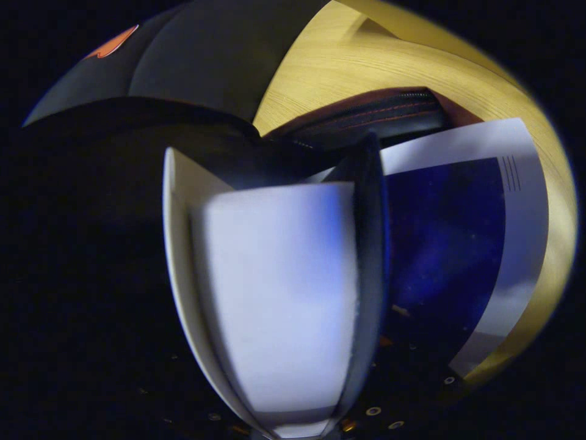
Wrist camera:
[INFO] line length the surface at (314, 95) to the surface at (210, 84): 9.8 in.
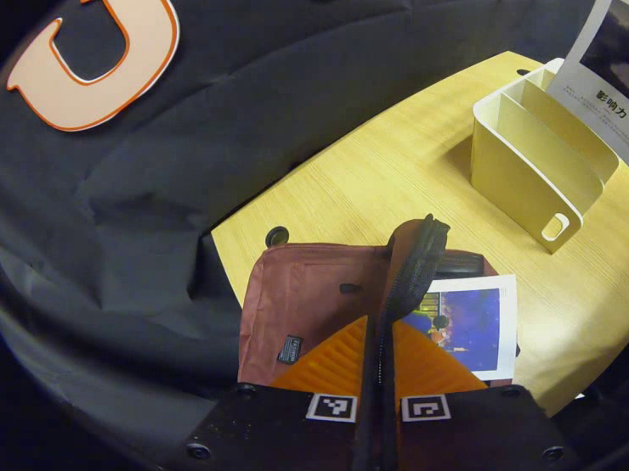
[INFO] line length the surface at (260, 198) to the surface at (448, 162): 17.2 in.
